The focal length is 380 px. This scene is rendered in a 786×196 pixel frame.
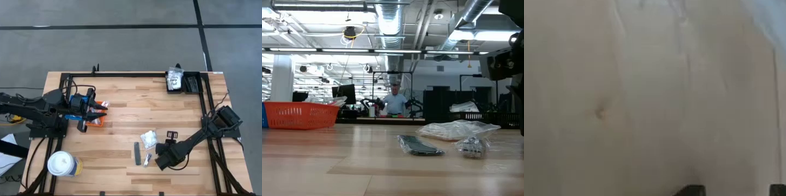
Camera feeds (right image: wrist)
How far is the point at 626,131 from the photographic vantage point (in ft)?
0.276

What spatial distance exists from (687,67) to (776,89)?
0.026m

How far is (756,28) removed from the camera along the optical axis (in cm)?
9.1

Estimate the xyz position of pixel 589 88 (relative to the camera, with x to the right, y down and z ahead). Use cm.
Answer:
(-1.3, -0.2, 8.0)

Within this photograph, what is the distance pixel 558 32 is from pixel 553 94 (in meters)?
0.012

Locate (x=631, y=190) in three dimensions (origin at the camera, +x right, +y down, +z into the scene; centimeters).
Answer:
(-0.5, 2.1, 8.7)

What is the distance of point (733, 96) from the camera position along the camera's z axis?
0.292 feet

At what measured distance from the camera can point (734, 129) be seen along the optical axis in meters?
0.091

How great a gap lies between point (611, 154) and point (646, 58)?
22 mm

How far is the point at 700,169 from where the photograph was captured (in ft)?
0.298

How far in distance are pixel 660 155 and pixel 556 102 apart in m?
0.026

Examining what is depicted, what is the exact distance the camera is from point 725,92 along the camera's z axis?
8.8 cm

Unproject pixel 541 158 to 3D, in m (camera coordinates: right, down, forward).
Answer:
(-0.023, 0.013, 0.080)

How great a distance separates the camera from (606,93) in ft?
0.266

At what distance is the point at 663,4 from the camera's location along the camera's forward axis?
8.6 centimetres

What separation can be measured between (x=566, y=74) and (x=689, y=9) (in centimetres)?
3.1

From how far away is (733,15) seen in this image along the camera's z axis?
9.1 cm
